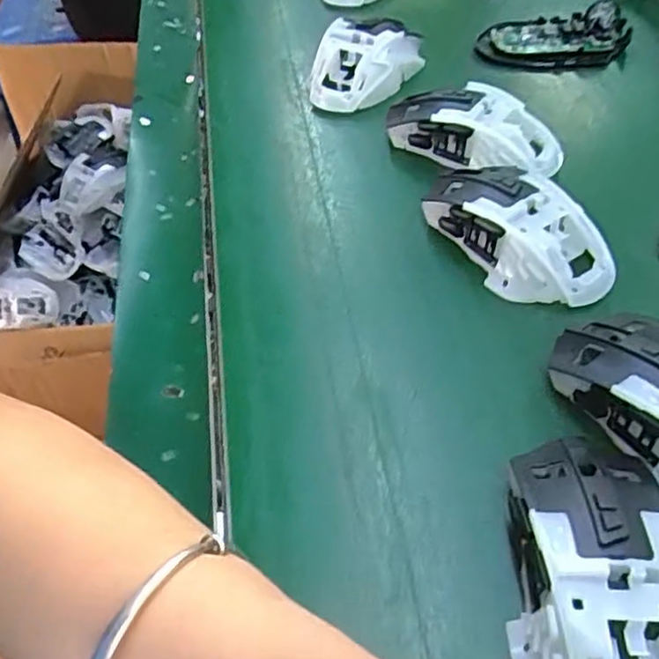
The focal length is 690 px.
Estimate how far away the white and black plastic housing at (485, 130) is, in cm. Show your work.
Edges: (386, 128), (560, 144)
Actual size ≈ 11.3 cm
Apparent size = √((560 − 386)² + (144 − 128)²) = 175 px
Depth = focal length × actual size / apparent size = 690 × 11.3 / 175 = 44.6 cm
